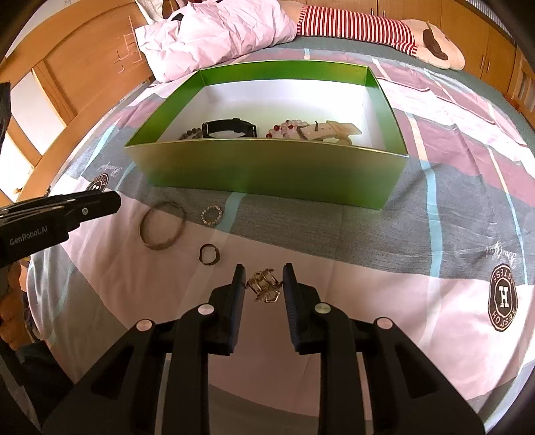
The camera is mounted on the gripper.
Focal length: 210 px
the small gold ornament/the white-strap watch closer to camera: the small gold ornament
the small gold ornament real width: 1.7 centimeters
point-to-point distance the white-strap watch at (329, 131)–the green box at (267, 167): 6.2 centimeters
